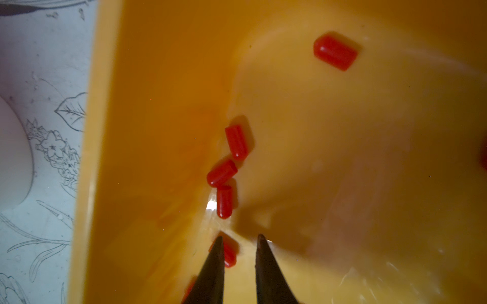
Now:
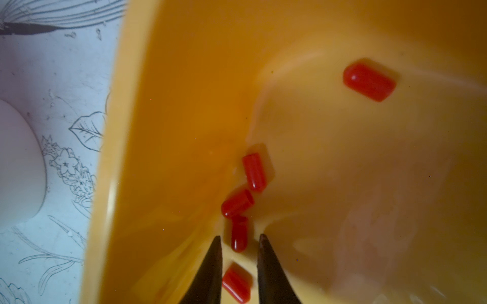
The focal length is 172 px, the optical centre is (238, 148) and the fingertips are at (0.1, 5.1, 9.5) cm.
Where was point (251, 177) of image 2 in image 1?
[233, 147]
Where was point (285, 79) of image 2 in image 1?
[263, 52]
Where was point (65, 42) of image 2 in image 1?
[47, 22]
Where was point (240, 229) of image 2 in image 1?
[225, 196]
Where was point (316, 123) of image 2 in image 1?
[291, 93]
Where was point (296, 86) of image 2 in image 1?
[272, 59]
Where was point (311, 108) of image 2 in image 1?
[286, 80]
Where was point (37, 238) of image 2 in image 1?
[26, 224]
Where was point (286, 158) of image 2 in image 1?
[266, 129]
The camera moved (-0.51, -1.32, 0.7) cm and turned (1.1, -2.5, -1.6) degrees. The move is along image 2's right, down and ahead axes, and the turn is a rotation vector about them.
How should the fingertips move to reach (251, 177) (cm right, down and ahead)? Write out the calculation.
Match in image 1: (233, 147)
Lens distortion: small, but non-square pixels can throw off triangulation
Depth: about 8.9 cm
Right of the camera = (x - centre x) * depth / focal length = (251 - 238) * 8.9 / 172 = 0.7 cm
Down from the camera = (y - centre y) * depth / focal length = (177 - 148) * 8.9 / 172 = 1.5 cm
From the fingertips = (right, down, depth) - fingertips = (0.7, 1.5, 8.9) - (0.1, 5.1, 9.5) = (0.6, -3.6, -0.6) cm
Would closing now pinch that exact spot? no
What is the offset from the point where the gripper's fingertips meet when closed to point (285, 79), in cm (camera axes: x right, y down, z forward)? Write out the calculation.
Match in image 1: (263, 52)
Lens distortion: small, but non-square pixels can throw off triangulation
Depth: about 8.3 cm
Right of the camera = (x - centre x) * depth / focal length = (285 - 238) * 8.3 / 172 = 2.3 cm
Down from the camera = (y - centre y) * depth / focal length = (79 - 148) * 8.3 / 172 = -3.3 cm
From the fingertips = (right, down, depth) - fingertips = (2.3, -3.3, 8.3) - (0.1, 5.1, 9.5) = (2.2, -8.4, -1.2) cm
Would closing now pinch that exact spot? no
